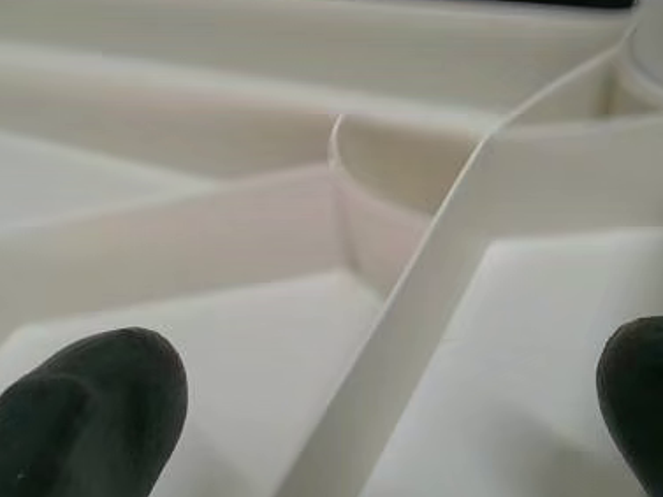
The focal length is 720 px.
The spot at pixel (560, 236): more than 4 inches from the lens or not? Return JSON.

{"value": true}

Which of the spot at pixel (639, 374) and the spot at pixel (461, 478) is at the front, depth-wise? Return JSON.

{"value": "spot at pixel (639, 374)"}

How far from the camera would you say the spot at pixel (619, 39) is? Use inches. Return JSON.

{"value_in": 7.7}

